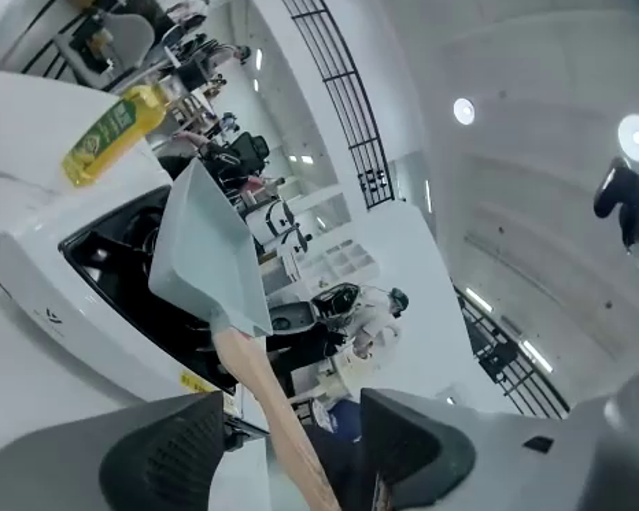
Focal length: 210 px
Need the closer of pixel <431, 289> and pixel <143, 355> to the camera.
=> Pixel <143, 355>
Pixel <126, 354> and pixel <431, 289>: distance?
=> About 4.11 metres
Pixel <365, 271> is how far from pixel <170, 392>?
=> About 3.75 metres
Work out how far pixel <365, 271> is from the camera's viewpoint.
=> About 3.76 metres
For this image, determine the depth of pixel <126, 354>.
=> About 0.11 metres
Work out how far pixel <362, 213> is from the camera's viewpoint.
=> About 4.47 metres
